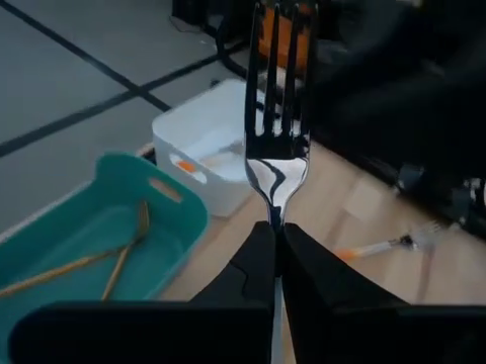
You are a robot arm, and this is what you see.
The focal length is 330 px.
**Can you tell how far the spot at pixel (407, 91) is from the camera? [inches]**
3.9

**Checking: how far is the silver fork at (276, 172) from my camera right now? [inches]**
4.5

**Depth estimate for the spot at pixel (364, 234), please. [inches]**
18.5

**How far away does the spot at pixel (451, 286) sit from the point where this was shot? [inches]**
17.4

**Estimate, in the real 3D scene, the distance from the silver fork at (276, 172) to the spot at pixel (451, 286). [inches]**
17.9

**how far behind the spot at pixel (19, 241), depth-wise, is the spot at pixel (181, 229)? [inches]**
2.8

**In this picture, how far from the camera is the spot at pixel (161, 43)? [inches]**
96.5

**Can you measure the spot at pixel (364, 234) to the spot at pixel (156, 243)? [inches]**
11.4

